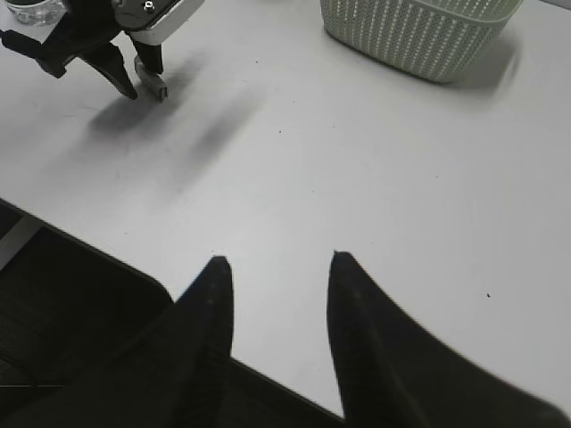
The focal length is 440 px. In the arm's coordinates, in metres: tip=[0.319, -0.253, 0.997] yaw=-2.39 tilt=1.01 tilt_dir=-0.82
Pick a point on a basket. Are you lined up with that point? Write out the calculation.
Basket: at (431, 39)
Where the gripper would land if lowered straight down: (279, 407)
Offset right in the image ≈ 0.153 m
Offset up in the image ≈ 0.321 m
Image right, in the arm's axes = (cos(yaw), sin(yaw)) = (cos(-2.39), sin(-2.39)) = (-0.731, -0.683)
Image up, in the arm's axes = (-sin(yaw), cos(yaw)) = (0.683, -0.731)
Move = offset right × image right + offset up × image up = 0.153 × (-0.731, -0.683) + 0.321 × (0.683, -0.731) = (0.107, -0.339) m
New position = tip + move = (0.319, -0.253) + (0.107, -0.339) = (0.426, -0.592) m
Distance to move = √(0.107² + (-0.339)²) = 0.355 m
Lined up (within 0.02 m)? 0.355 ≥ 0.02, so no
